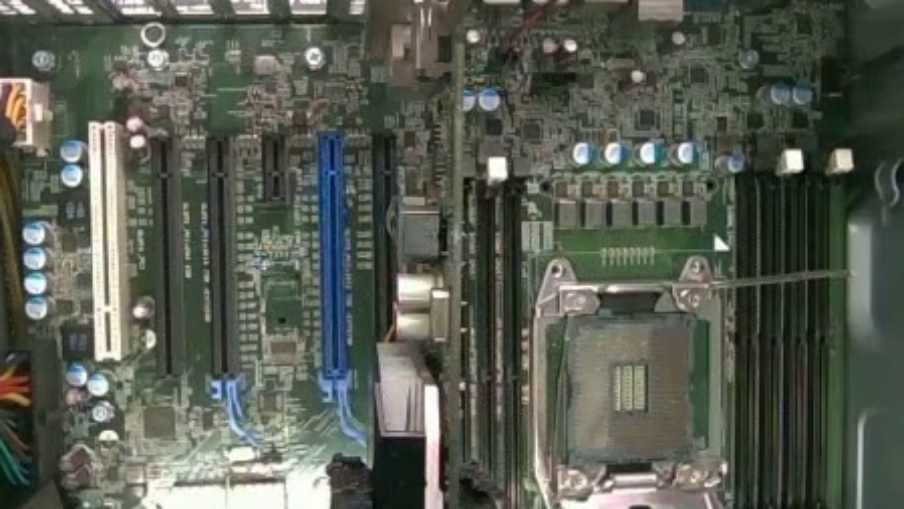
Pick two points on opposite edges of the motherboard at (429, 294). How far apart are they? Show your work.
Actual span: about 31.1 cm
Endpoints: (29, 294), (834, 294)
Apparent span = 834 - 29 = 805 px
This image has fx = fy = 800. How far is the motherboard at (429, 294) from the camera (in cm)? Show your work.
Distance from the camera = focal length * actual span / apparent span = 800 * 31.1 / 805 = 30.9 cm
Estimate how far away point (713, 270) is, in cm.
31.3
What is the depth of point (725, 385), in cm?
31.5
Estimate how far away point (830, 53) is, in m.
0.313
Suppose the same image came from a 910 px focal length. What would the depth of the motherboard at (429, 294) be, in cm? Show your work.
Distance from the camera = focal length * actual span / apparent span = 910 * 31.1 / 805 = 35.2 cm
